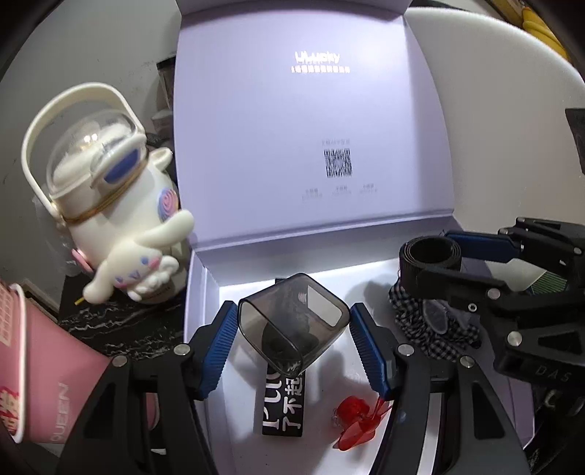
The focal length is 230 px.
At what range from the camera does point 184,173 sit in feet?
0.447

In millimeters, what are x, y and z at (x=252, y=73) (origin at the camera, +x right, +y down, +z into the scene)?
(-29, -125, 125)

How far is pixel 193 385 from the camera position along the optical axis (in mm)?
61

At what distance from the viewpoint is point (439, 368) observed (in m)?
0.064

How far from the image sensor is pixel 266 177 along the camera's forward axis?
0.469 ft

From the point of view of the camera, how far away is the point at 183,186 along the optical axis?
138 millimetres

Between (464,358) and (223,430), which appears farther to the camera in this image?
(223,430)

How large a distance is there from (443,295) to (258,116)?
159 mm

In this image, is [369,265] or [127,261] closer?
[127,261]

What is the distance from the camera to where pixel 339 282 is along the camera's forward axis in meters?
0.189

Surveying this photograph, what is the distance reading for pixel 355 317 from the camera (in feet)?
0.345

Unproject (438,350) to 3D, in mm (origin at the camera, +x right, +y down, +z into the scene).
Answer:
(112, 79, 130)

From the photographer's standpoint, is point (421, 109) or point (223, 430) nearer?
point (223, 430)

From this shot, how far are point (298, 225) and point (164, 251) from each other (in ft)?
0.302

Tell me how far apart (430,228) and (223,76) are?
0.210 metres

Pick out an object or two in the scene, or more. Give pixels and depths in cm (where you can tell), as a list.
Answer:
- open white box [199,292]: 14.5 cm
- smoky grey see-through square cup [289,325]
- handle [35,126]
- pink paper cup [43,365]

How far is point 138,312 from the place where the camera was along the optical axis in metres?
0.178

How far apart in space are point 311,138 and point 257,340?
5.14 inches
